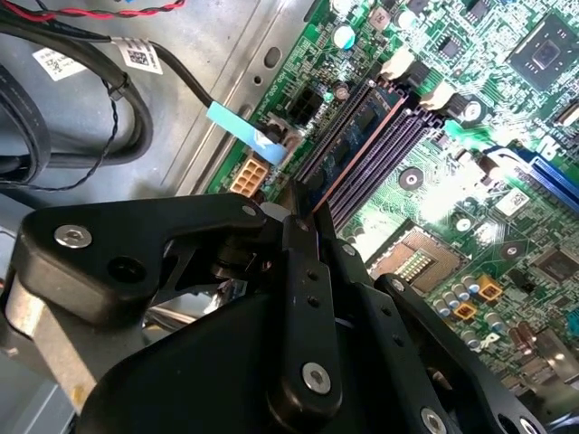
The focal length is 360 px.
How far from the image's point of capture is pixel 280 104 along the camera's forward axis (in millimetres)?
158

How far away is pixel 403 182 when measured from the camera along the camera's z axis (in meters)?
0.175

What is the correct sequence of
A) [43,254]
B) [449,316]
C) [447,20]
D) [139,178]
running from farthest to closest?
[449,316] → [139,178] → [447,20] → [43,254]

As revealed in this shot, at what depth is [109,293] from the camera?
63mm

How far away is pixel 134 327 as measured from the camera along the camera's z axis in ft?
0.227

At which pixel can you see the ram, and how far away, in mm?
[357, 139], 159 mm

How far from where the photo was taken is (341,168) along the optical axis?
0.164m

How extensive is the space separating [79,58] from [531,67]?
18.3cm

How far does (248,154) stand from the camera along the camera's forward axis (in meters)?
0.166

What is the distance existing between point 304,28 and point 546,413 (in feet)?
0.852

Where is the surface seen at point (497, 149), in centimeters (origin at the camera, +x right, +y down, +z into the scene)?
(9.1, -2.9, 15.5)

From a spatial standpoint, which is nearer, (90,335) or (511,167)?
(90,335)

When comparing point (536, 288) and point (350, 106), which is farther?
point (536, 288)

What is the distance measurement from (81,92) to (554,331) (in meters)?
0.301

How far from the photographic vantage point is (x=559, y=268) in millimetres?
197

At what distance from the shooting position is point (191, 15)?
0.509ft

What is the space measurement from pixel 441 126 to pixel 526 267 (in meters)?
0.112

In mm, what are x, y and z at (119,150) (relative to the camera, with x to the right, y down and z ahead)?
(-85, -33, 180)
